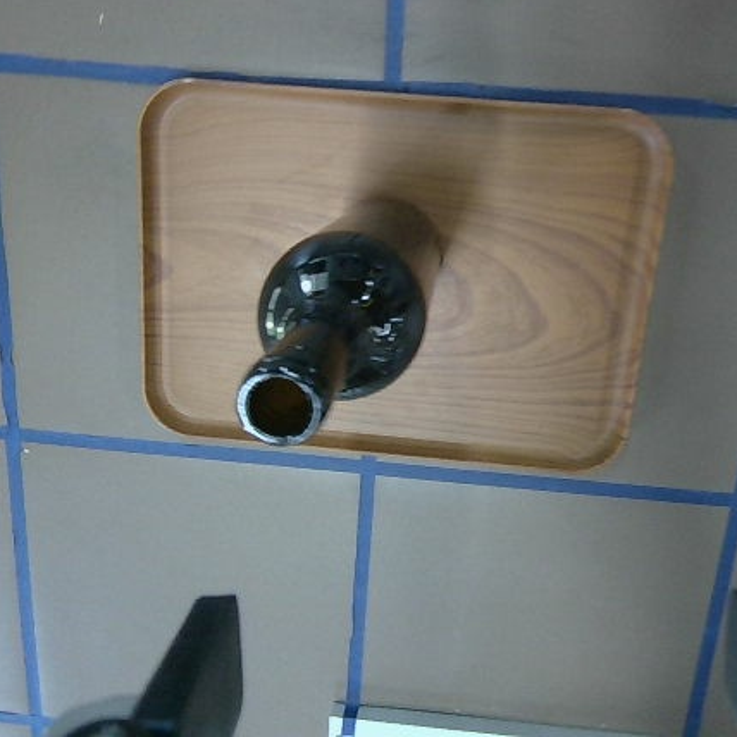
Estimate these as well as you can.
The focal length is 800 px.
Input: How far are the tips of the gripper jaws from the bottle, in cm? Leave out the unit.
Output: 17.1
